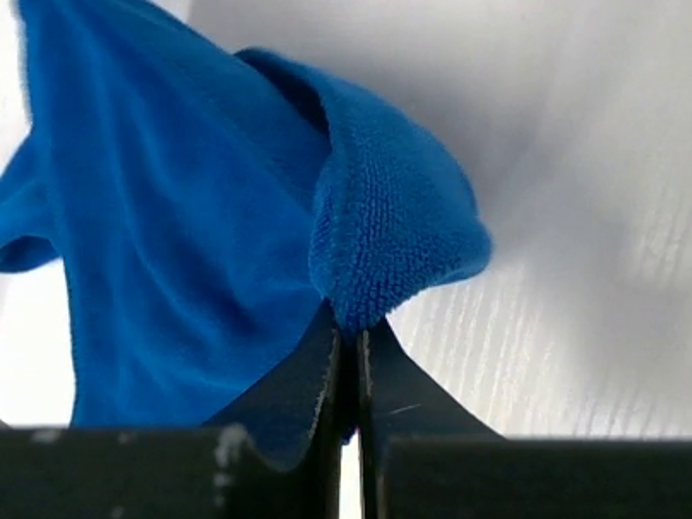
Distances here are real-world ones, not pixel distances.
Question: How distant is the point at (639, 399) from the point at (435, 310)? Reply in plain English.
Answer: They're about 0.077 meters apart.

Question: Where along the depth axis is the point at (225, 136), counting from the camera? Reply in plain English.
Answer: Around 0.235 meters.

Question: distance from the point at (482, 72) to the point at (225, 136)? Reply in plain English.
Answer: Around 0.096 meters, point to point.

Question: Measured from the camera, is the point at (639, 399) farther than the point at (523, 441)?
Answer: Yes

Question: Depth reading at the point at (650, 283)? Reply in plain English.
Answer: Close to 0.211 meters.

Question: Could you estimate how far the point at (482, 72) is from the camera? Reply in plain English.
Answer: That's 0.244 meters.

